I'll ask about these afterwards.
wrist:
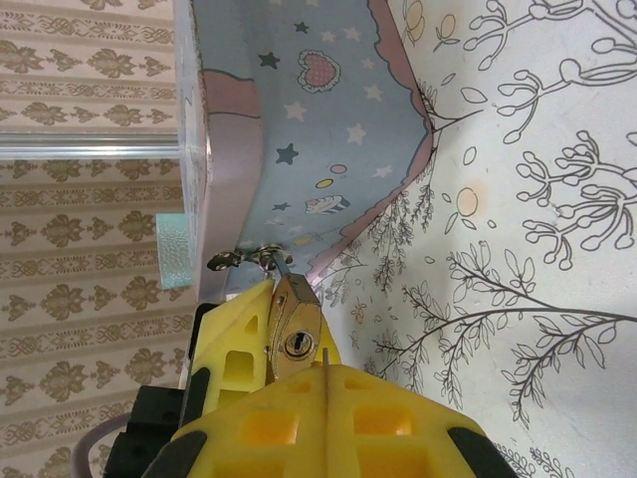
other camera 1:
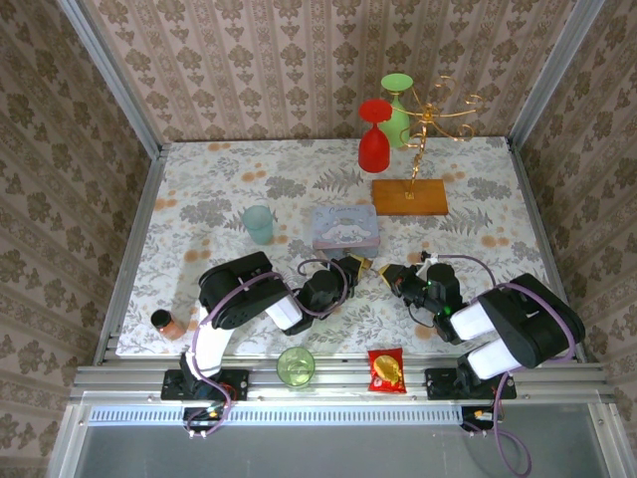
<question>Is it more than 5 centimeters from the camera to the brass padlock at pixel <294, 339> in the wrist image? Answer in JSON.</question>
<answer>{"value": true}</answer>
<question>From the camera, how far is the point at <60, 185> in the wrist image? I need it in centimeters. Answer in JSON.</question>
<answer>{"value_cm": 78.1}</answer>
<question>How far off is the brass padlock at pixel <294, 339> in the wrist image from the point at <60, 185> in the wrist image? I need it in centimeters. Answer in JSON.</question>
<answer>{"value_cm": 85.6}</answer>
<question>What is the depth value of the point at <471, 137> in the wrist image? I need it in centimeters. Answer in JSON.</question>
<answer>{"value_cm": 11.4}</answer>
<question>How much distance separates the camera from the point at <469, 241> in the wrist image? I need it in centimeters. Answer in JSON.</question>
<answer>{"value_cm": 11.9}</answer>
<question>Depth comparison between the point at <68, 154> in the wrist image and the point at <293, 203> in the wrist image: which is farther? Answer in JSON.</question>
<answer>{"value": "point at <68, 154> in the wrist image"}</answer>
